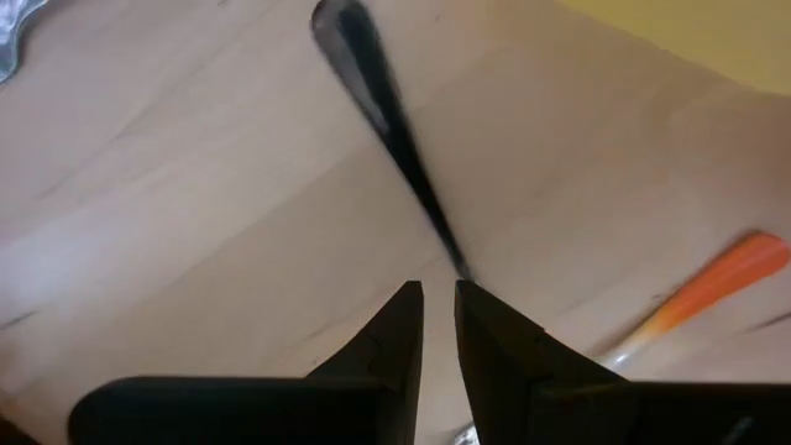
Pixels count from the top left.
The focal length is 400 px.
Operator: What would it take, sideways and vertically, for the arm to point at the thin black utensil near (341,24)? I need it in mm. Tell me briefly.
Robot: That's 27 millimeters left and 71 millimeters up.
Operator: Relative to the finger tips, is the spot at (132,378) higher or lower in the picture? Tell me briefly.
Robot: The spot at (132,378) is lower in the picture.
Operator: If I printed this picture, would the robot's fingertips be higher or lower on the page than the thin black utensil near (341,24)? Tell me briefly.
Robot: The robot's fingertips are lower in the picture.
